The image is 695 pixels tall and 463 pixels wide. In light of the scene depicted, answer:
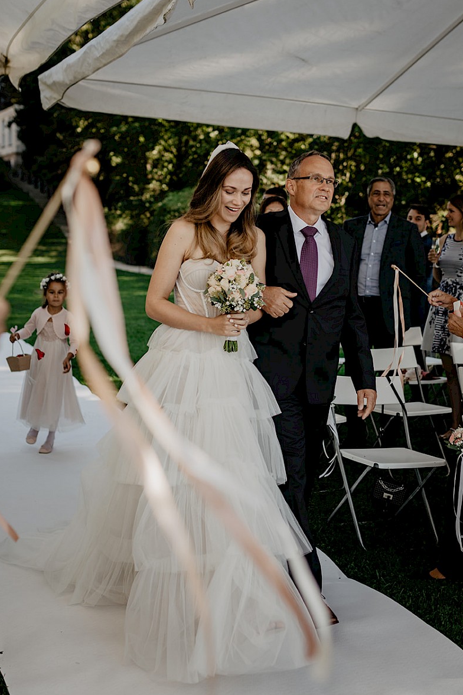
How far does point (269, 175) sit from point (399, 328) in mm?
14380

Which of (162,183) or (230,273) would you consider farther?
(162,183)

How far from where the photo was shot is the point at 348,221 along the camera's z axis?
26.0 ft

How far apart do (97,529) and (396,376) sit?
2.91 meters

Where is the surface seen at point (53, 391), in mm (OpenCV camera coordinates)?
(-1624, 397, 7522)

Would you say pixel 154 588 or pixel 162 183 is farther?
pixel 162 183

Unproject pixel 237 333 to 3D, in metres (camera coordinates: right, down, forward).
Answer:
(0.03, -0.07, 3.79)

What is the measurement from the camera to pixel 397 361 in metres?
6.26

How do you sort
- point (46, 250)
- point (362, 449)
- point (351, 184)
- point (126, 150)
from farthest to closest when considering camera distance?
point (46, 250), point (126, 150), point (351, 184), point (362, 449)

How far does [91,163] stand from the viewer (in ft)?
2.31

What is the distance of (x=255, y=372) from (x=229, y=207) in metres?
0.82

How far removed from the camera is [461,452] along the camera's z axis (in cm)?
434

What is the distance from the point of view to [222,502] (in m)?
0.61

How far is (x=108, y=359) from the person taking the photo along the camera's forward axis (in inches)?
23.9

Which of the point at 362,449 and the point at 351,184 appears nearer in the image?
the point at 362,449

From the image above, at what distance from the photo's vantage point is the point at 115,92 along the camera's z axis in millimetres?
5686

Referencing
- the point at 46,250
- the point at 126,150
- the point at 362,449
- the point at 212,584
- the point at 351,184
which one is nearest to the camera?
the point at 212,584

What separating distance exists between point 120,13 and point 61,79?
77.7 ft

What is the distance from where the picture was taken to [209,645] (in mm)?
602

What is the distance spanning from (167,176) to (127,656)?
2525 centimetres

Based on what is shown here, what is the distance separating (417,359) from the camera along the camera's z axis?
770 cm

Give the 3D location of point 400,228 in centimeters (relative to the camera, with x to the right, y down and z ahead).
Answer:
(155, -110, 746)

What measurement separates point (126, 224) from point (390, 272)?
23.5 m
